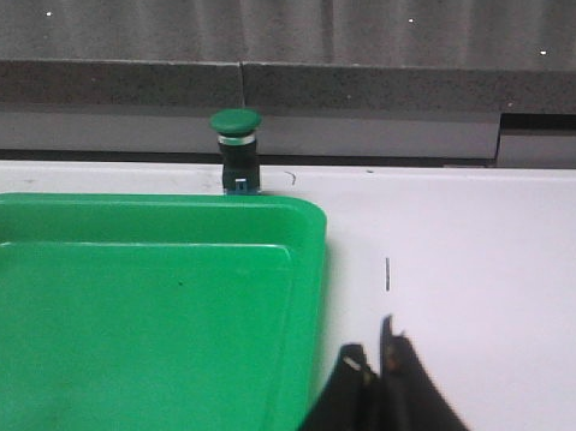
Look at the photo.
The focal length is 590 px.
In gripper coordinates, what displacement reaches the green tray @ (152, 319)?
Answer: Left 5.3 in, down 4.3 in, forward 8.5 in.
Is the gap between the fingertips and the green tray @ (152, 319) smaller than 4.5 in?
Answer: No.
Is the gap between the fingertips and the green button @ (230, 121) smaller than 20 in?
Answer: Yes.
